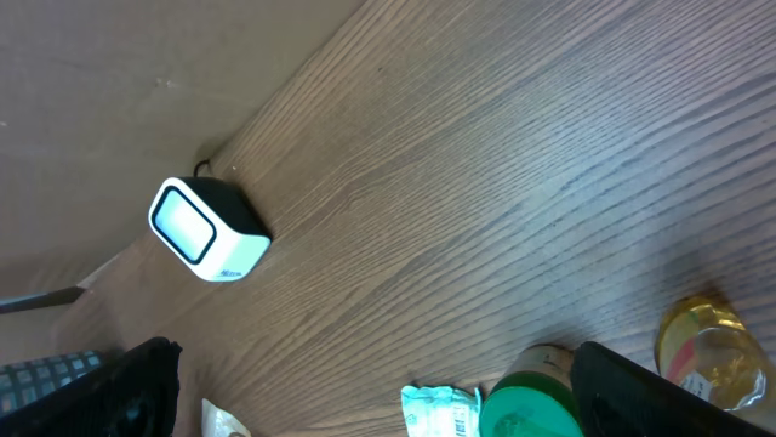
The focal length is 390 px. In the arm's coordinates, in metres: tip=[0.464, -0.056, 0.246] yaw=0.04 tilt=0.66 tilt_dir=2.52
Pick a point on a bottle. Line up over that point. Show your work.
Bottle: at (709, 356)
Where the gripper would land: (554, 251)
Offset right in the image ≈ 0.087 m
Offset up in the image ≈ -0.041 m
Image right, in the arm's axes = (cos(yaw), sin(yaw)) = (cos(0.04), sin(0.04)) = (0.999, 0.040)
Image up, in the arm's axes = (-sin(yaw), cos(yaw)) = (-0.040, 0.999)
Move = offset right * image right + offset up * image up = 0.087 * (0.999, 0.040) + (-0.041) * (-0.040, 0.999) = (0.089, -0.037) m
Target = tip + move = (0.464, -0.056) + (0.089, -0.037) = (0.553, -0.093) m
Distance to move = sqrt(0.089^2 + (-0.037)^2) = 0.096 m
Already lined up (within 0.02 m)? 0.096 >= 0.02, so no
